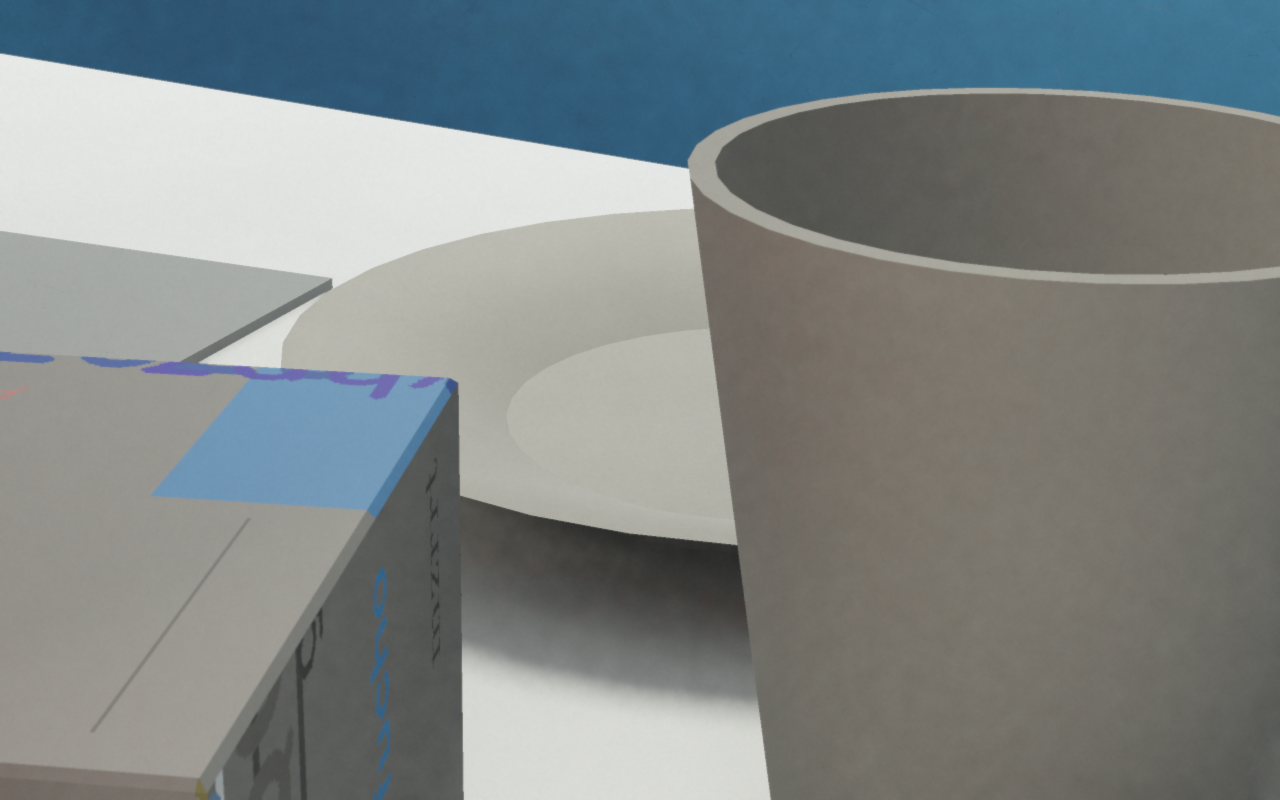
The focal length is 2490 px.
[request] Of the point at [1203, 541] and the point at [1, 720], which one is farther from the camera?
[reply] point at [1203, 541]
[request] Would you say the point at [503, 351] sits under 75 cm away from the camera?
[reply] Yep.
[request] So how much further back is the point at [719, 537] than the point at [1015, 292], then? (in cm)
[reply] 11.0
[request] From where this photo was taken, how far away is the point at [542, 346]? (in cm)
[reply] 45.4
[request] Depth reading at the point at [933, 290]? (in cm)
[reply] 23.8
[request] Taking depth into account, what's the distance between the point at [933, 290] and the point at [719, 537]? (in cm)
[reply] 11.2
